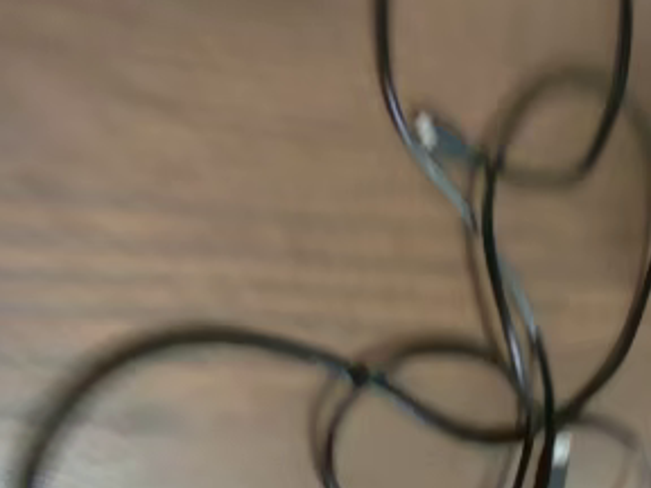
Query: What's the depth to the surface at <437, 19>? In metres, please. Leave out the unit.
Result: 0.283
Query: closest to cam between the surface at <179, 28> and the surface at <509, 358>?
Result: surface at <179, 28>
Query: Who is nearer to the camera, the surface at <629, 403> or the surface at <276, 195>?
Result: surface at <276, 195>
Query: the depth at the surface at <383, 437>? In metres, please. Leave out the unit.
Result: 0.285
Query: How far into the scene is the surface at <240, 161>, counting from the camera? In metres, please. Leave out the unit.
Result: 0.247
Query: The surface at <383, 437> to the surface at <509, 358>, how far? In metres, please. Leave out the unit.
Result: 0.072
